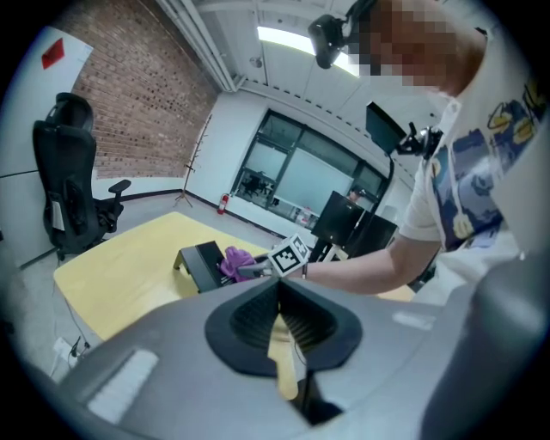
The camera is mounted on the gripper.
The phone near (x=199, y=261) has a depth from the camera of 29 centimetres.
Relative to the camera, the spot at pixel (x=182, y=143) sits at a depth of 193 centimetres.
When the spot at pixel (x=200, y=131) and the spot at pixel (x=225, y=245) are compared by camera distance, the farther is the spot at pixel (x=200, y=131).
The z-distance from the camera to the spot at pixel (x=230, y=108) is 212 centimetres.
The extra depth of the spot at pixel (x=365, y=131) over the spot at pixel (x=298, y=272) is 170 centimetres.
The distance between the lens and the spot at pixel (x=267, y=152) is 264 centimetres.
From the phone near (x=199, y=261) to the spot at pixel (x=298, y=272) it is 24 centimetres.
